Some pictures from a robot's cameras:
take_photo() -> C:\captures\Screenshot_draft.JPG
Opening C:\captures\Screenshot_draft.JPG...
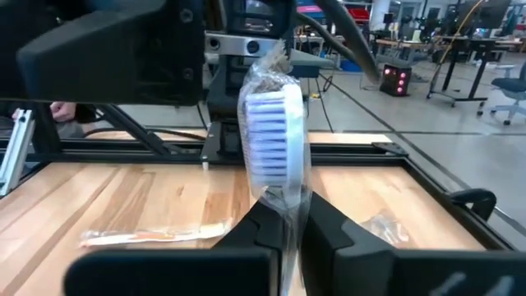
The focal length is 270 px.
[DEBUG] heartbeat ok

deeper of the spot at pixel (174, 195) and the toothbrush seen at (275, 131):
spot at pixel (174, 195)
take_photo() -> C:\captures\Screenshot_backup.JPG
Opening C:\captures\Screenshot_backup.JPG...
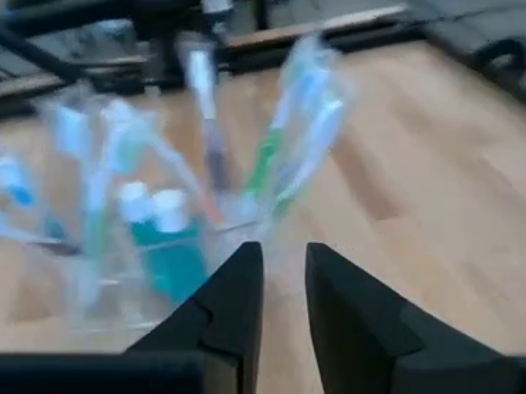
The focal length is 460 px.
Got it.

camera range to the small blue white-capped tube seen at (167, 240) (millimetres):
310
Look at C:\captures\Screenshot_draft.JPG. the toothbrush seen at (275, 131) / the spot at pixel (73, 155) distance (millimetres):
577
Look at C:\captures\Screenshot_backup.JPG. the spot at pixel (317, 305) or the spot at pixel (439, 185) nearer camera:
spot at pixel (317, 305)
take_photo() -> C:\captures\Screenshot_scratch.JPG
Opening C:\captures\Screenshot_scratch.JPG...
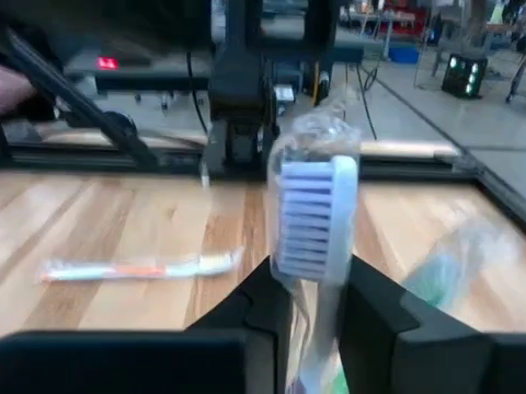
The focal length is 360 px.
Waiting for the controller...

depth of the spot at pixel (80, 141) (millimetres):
582
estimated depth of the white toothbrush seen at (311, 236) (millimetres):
80
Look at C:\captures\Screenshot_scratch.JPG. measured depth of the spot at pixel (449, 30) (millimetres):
5145
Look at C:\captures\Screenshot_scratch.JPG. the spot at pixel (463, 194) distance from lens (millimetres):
522
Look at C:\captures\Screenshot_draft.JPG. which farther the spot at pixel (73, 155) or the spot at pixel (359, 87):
spot at pixel (359, 87)
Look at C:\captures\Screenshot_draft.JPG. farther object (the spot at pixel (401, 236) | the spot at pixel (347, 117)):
spot at pixel (347, 117)
